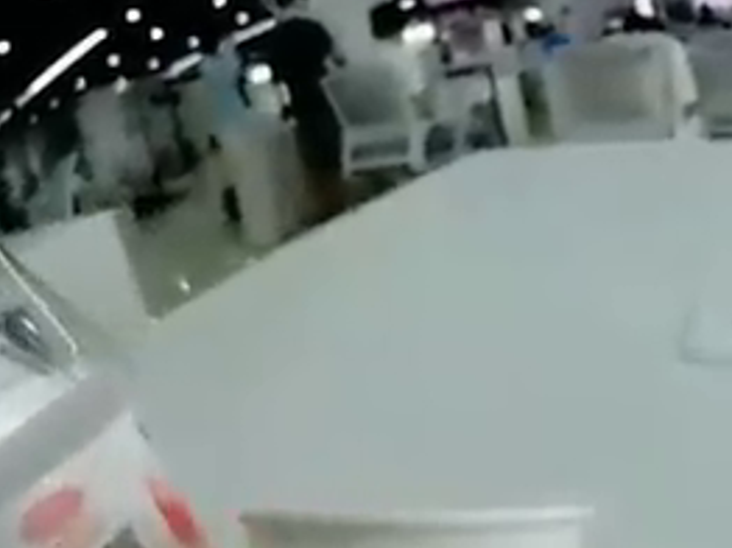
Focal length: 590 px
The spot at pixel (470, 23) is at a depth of 3.2 metres.
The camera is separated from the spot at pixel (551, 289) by 0.4 metres.
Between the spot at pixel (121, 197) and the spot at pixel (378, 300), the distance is 4.7 metres.
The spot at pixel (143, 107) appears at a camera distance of 4.6 metres.
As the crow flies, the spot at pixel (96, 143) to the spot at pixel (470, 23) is 3.1 metres.
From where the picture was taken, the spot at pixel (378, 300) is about 0.4 metres away.
